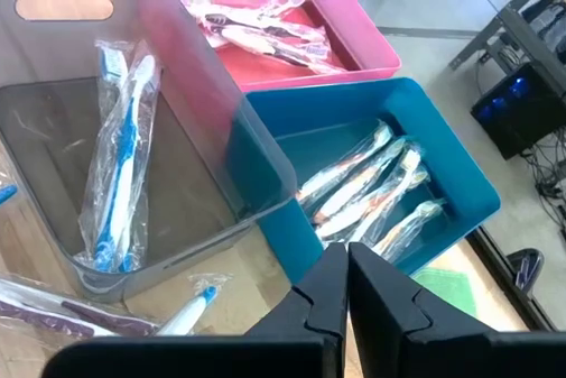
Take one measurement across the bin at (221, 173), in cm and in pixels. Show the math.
Physical size ≈ 15.1 cm
Edges: (18, 169), (219, 64)
Size in pixels = √((219 - 18)² + (169 - 64)²) = 227 px
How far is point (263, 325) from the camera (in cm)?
6.2
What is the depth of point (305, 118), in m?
0.369
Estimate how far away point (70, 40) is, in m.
0.260
